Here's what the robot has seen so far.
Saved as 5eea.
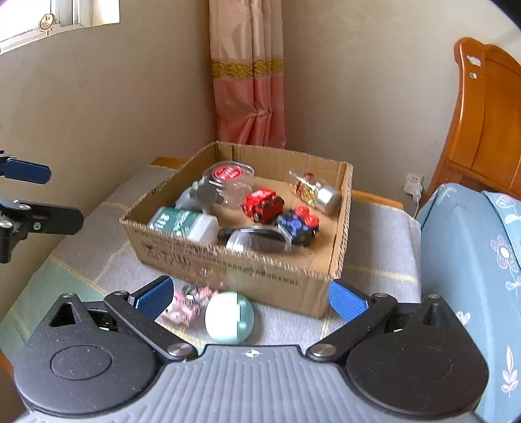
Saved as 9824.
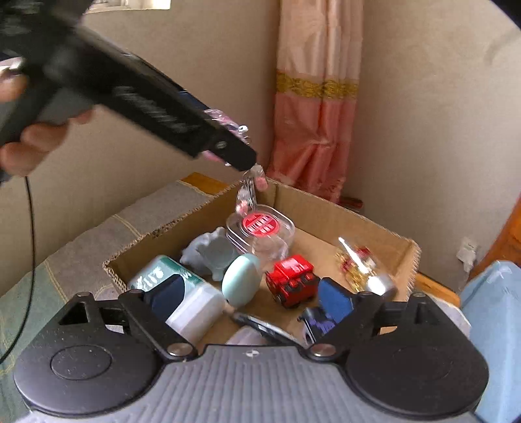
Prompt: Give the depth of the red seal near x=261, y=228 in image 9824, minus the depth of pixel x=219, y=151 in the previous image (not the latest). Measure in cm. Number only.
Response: -15.1

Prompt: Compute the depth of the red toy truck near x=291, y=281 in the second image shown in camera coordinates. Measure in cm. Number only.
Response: 23.8

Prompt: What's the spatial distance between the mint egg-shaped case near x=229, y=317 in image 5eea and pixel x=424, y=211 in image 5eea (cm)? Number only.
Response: 93.2

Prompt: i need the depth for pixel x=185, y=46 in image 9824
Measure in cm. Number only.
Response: 38.4

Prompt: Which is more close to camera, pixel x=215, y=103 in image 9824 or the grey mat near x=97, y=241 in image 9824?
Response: grey mat near x=97, y=241 in image 9824

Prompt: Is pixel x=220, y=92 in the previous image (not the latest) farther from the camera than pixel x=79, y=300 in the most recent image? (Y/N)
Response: Y

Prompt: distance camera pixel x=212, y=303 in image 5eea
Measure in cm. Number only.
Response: 25.1

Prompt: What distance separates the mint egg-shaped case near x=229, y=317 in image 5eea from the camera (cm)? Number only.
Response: 23.5

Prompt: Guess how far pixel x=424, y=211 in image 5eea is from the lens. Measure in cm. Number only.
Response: 80.3

